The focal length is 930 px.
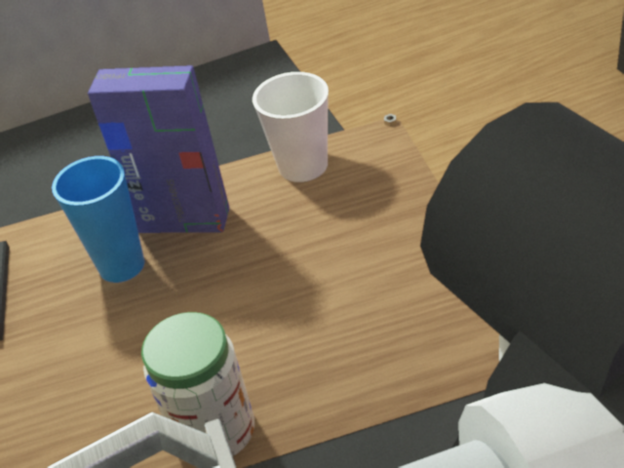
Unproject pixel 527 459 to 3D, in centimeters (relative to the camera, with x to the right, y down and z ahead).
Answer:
(7.5, 7.9, 32.5)

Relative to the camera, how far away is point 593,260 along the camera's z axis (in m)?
0.339

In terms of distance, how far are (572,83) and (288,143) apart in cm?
164.6

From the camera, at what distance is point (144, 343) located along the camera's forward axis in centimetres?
70.5

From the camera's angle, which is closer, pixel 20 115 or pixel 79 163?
pixel 79 163

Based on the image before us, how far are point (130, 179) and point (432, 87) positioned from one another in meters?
1.673

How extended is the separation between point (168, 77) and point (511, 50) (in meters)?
1.869

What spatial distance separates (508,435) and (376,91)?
7.259ft

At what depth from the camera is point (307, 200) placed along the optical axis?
971 mm

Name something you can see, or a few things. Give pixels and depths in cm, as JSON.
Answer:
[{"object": "box", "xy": [162, 147], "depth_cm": 88.1}, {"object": "jar", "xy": [198, 376], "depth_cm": 68.0}, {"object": "cup", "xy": [101, 215], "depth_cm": 85.0}]

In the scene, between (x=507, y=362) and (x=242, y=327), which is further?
(x=242, y=327)

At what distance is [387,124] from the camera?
1.041 m

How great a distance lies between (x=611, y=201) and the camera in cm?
34.8

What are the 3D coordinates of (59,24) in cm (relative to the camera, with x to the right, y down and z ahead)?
(-31.2, -25.9, 115.6)

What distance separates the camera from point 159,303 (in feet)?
2.929

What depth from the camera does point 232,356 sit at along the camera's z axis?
2.327ft

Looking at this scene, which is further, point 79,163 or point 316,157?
point 316,157

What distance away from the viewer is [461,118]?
2.366 meters
